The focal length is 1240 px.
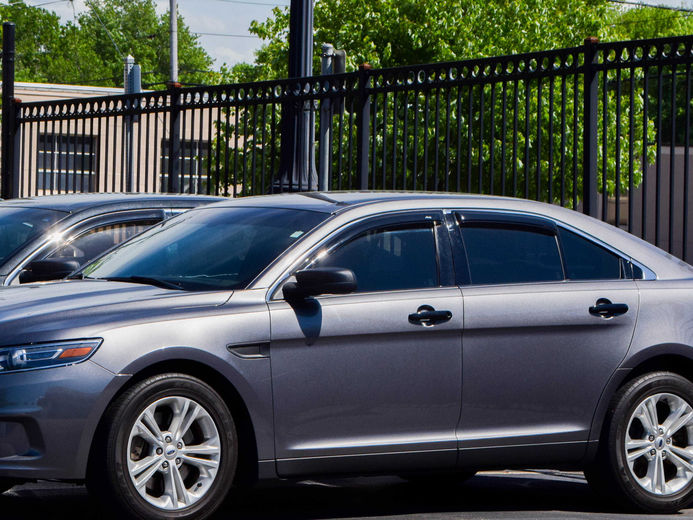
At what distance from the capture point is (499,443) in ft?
19.5

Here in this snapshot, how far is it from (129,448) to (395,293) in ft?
4.78

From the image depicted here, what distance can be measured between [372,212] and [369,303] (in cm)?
54

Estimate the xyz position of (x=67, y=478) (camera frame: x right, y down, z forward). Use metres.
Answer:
(-1.15, 0.90, 5.05)

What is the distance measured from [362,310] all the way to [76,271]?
71.5 inches

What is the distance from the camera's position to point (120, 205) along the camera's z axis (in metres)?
7.81

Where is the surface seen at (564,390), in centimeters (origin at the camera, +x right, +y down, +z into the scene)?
(107, 64, 610)

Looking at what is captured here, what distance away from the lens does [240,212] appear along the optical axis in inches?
249

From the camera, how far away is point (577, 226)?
6.47 metres

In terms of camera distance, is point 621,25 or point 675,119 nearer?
point 675,119

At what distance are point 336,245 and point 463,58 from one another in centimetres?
2354

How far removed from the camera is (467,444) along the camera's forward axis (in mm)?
5885

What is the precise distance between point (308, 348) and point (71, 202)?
9.44 feet

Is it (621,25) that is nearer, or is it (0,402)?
(0,402)

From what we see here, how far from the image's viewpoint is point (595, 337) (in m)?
6.16

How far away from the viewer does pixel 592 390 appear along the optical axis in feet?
20.2

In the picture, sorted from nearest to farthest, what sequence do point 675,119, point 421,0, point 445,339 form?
point 445,339 → point 675,119 → point 421,0

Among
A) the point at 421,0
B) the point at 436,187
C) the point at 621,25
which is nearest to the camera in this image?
the point at 436,187

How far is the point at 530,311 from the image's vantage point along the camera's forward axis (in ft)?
19.7

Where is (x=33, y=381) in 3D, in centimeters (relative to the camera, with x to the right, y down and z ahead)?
(-127, 49, 497)

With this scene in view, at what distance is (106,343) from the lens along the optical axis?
200 inches

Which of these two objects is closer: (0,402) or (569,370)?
(0,402)

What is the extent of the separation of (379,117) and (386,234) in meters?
12.2
